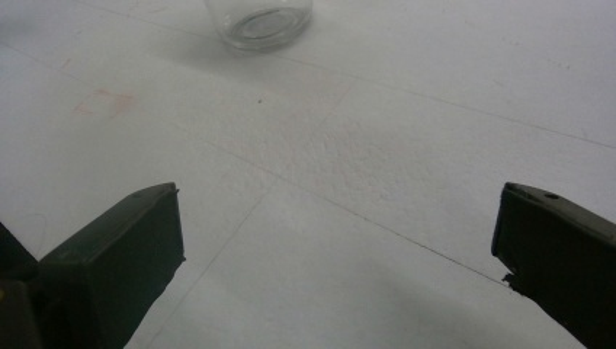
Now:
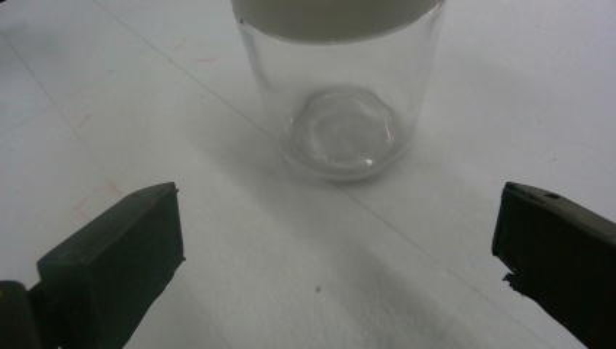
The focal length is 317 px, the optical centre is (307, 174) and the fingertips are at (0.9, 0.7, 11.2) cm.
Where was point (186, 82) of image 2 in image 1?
[145, 25]
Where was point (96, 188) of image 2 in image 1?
[89, 95]
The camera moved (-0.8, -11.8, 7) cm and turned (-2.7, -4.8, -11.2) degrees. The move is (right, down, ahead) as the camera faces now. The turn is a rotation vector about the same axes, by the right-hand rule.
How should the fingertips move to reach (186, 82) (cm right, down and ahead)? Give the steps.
In image 1: (145, 25)
Lens distortion: small
Without the rotation = (145, 25) rotated by (2.7, 4.8, 11.2) degrees = (206, -14)
Parallax in y = -14 − 82 = -96 px
Pixels from centre = -14 − 174 = -188 px
Depth = (focal length × move down − pixels from centre × move ahead) / parallax = (317 × (-11.8) − (-188) × 7) / (-96) = (-3740.6 − (-1316)) / (-96) = -2424.6 / (-96) = 25.3 cm
Right of the camera = (x − centre x) × depth / focal length = (186 − 307) × 25.3 / 317 = -9.7 cm
Down from the camera = (y − centre y) × depth / focal length = (82 − 174) × 25.3 / 317 = -7.3 cm
From the fingertips = (right, down, depth) − fingertips = (-9.7, -7.3, 25.3) − (0.9, 0.7, 11.2) = (-10.6, -8.0, 14.1) cm
Between the fingers? no
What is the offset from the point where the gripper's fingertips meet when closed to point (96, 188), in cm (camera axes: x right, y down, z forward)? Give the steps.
In image 1: (89, 95)
Lens distortion: small
Without the rotation = (89, 95) rotated by (2.7, 4.8, 11.2) degrees = (143, 46)
Parallax in y = 46 − 188 = -142 px
Pixels from centre = 46 − 174 = -128 px
Depth = (focal length × move down − pixels from centre × move ahead) / parallax = (317 × (-11.8) − (-128) × 7) / (-142) = (-3740.6 − (-896)) / (-142) = -2844.6 / (-142) = 20.0 cm
Right of the camera = (x − centre x) × depth / focal length = (96 − 307) × 20.0 / 317 = -13.3 cm
Down from the camera = (y − centre y) × depth / focal length = (188 − 174) × 20.0 / 317 = 0.9 cm
From the fingertips = (right, down, depth) − fingertips = (-13.3, 0.9, 20.0) − (0.9, 0.7, 11.2) = (-14.2, 0.2, 8.8) cm
Between the fingers? no
